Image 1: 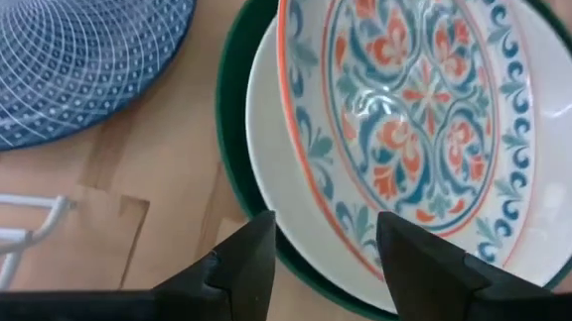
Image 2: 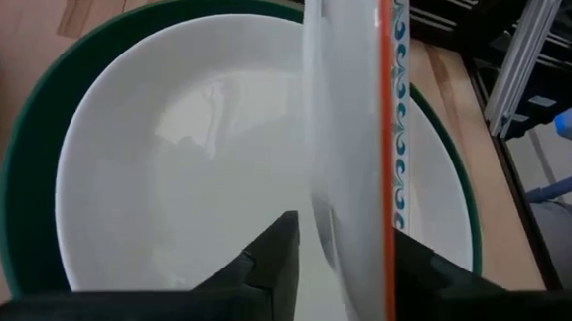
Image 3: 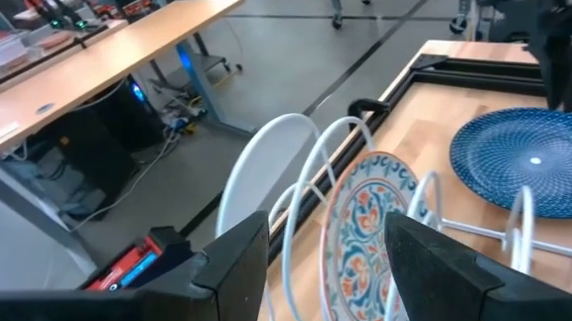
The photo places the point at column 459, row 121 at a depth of fifty-four centimetres.
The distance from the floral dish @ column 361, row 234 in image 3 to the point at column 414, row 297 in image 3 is twenty-one centimetres.
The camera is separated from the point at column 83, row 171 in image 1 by nineteen centimetres.
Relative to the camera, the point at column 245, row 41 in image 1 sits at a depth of eighteen centimetres.
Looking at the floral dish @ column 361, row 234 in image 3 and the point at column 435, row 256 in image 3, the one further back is the floral dish @ column 361, row 234 in image 3.
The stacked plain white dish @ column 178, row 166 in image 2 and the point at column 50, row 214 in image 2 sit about six centimetres from each other.
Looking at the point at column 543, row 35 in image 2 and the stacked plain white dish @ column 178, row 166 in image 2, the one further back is the point at column 543, row 35 in image 2.
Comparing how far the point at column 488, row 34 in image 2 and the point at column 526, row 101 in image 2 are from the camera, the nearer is the point at column 488, row 34 in image 2.
